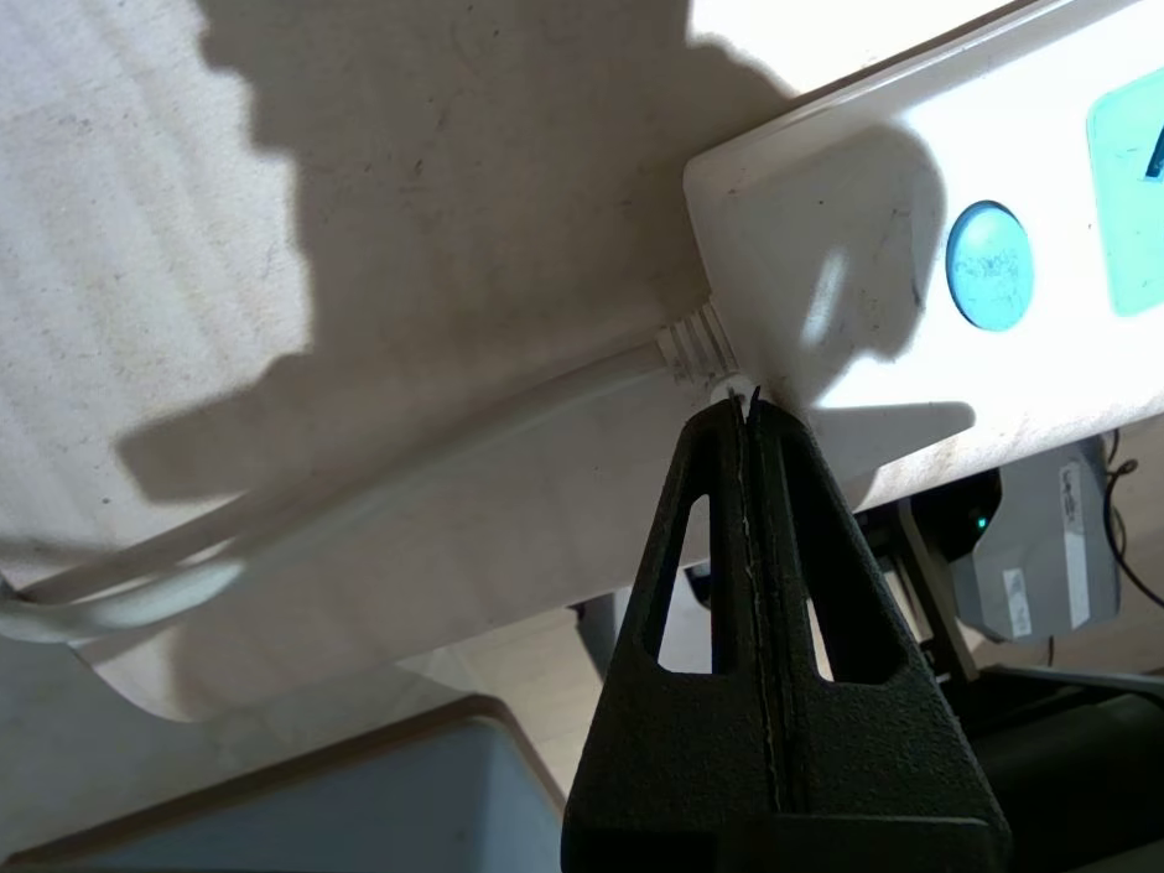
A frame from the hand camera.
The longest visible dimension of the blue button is 2 cm.
